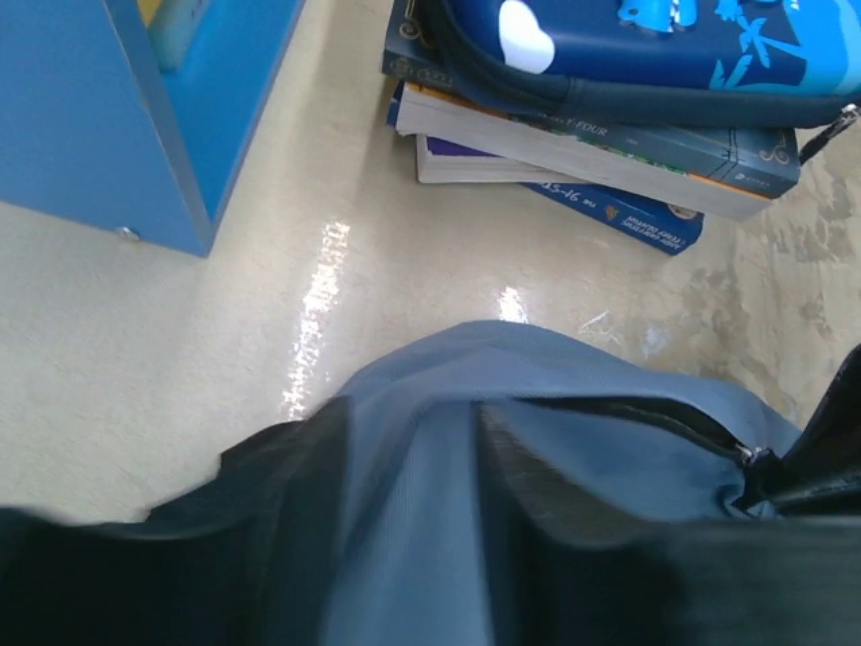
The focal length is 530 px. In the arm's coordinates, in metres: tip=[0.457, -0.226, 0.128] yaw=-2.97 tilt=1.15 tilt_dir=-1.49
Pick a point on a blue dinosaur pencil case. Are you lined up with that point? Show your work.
Blue dinosaur pencil case: at (743, 63)
Where the gripper would land if lowered vertically: (379, 441)
Gap right in the picture ≈ 0.133 m
Gap up in the picture ≈ 0.143 m
Picture right, in the arm's axes = (cos(yaw), sin(yaw)) = (cos(-2.97), sin(-2.97)) = (-0.985, -0.171)
Picture up, in the arm's axes = (-sin(yaw), cos(yaw)) = (0.171, -0.985)
Move = gap right × picture right + gap up × picture up = 0.133 × (-0.985, -0.171) + 0.143 × (0.171, -0.985) = (-0.107, -0.164) m
New position = tip + move = (0.457, -0.226) + (-0.107, -0.164) = (0.350, -0.390) m
Distance to move = √((-0.107)² + (-0.164)²) = 0.196 m
Lined up (within 0.02 m)? 0.196 ≥ 0.02, so no
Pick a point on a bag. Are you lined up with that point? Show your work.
Bag: at (401, 517)
Where the gripper would land if lowered vertically: (379, 441)
Gap right in the picture ≈ 0.012 m
Gap up in the picture ≈ -0.031 m
Picture right, in the arm's axes = (cos(yaw), sin(yaw)) = (cos(-2.97), sin(-2.97)) = (-0.985, -0.171)
Picture up, in the arm's axes = (-sin(yaw), cos(yaw)) = (0.171, -0.985)
Move = gap right × picture right + gap up × picture up = 0.012 × (-0.985, -0.171) + (-0.031) × (0.171, -0.985) = (-0.017, 0.028) m
New position = tip + move = (0.457, -0.226) + (-0.017, 0.028) = (0.440, -0.198) m
Distance to move = √((-0.017)² + 0.028²) = 0.033 m
Lined up (within 0.02 m)? 0.033 ≥ 0.02, so no
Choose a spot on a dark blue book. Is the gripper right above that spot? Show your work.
Dark blue book: at (755, 160)
Where the gripper would land if lowered vertically: (379, 441)
Gap right in the picture ≈ 0.172 m
Gap up in the picture ≈ 0.131 m
Picture right, in the arm's axes = (cos(yaw), sin(yaw)) = (cos(-2.97), sin(-2.97)) = (-0.985, -0.171)
Picture up, in the arm's axes = (-sin(yaw), cos(yaw)) = (0.171, -0.985)
Move = gap right × picture right + gap up × picture up = 0.172 × (-0.985, -0.171) + 0.131 × (0.171, -0.985) = (-0.147, -0.158) m
New position = tip + move = (0.457, -0.226) + (-0.147, -0.158) = (0.310, -0.384) m
Distance to move = √((-0.147)² + (-0.158)²) = 0.216 m
Lined up (within 0.02 m)? 0.216 ≥ 0.02, so no
